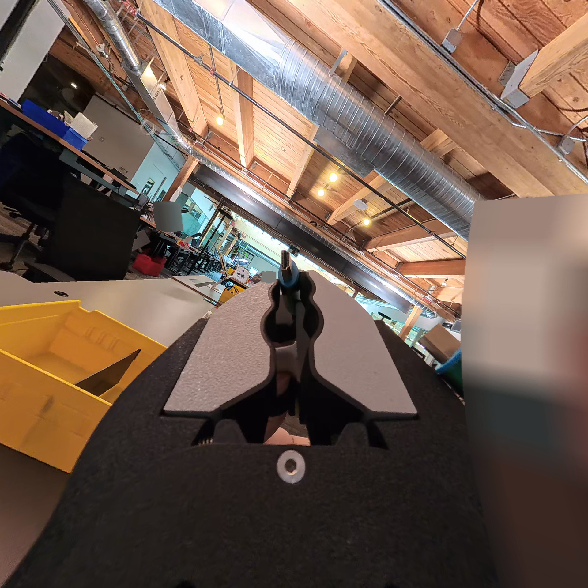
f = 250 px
Please report the distance between the lens and point (187,32). Use metres. -> 3.45
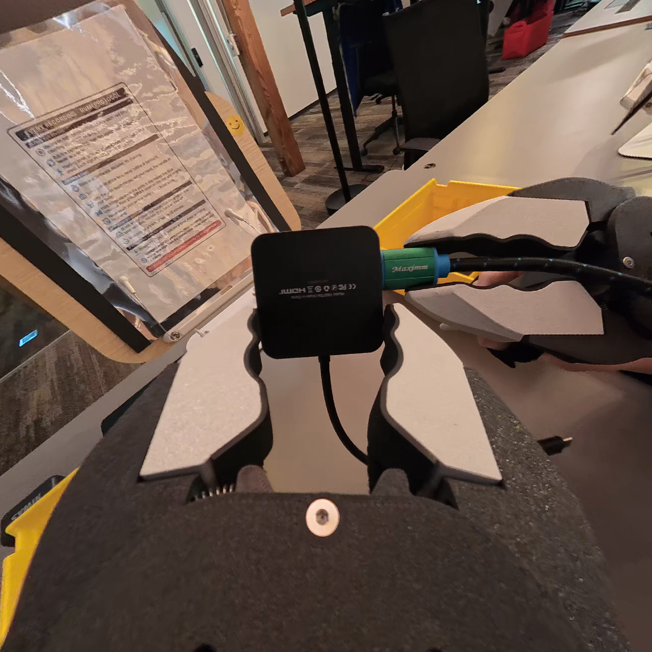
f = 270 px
Please report the distance between the lens and point (366,343). Use metres. -> 0.13
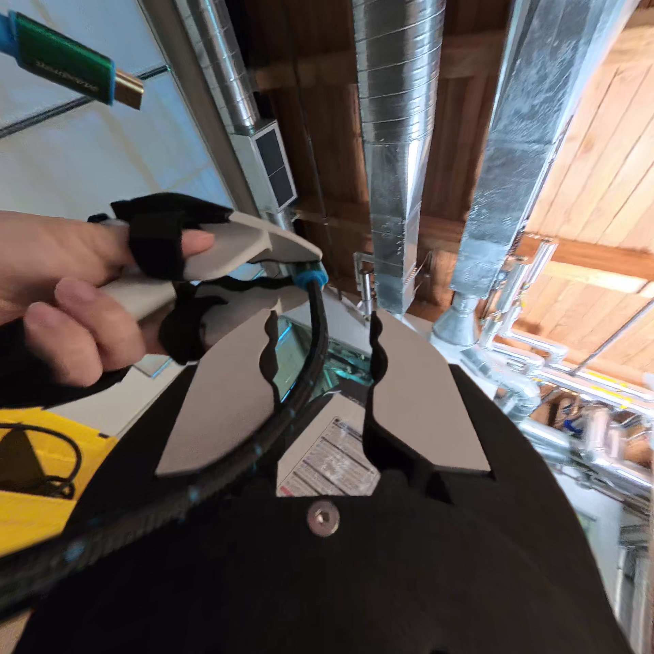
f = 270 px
Please report the distance between the lens and point (129,45). Use metres. -> 2.10
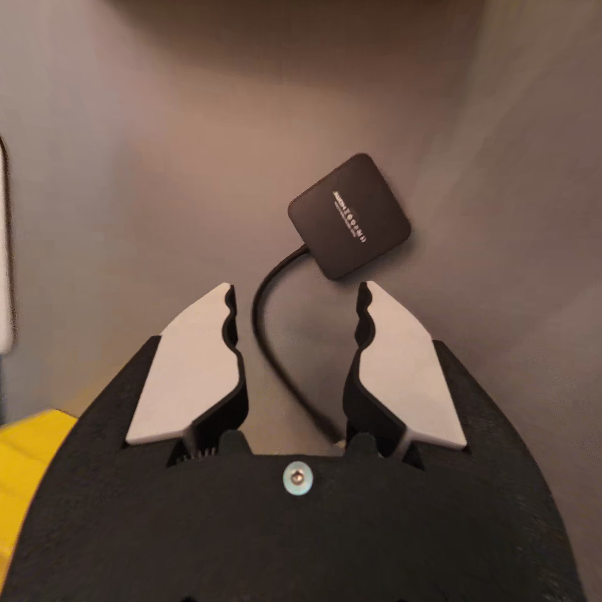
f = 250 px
Please report the distance between the lens and point (481,151). Use metres. -> 0.15
